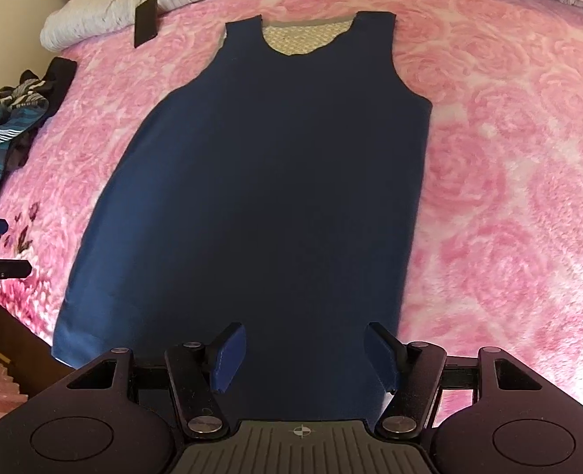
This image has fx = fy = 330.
> Check which of the spot at (x=236, y=145) and the spot at (x=453, y=297) is farther from the camera.
The spot at (x=236, y=145).
> Which is closer: the spot at (x=481, y=160), the spot at (x=96, y=279)?
The spot at (x=481, y=160).
> If I'm looking through this camera, how far away is the spot at (x=569, y=168) in cm?
28.0 centimetres.
> The spot at (x=481, y=160) from the spot at (x=285, y=472), distance in cm?
36.4 centimetres.
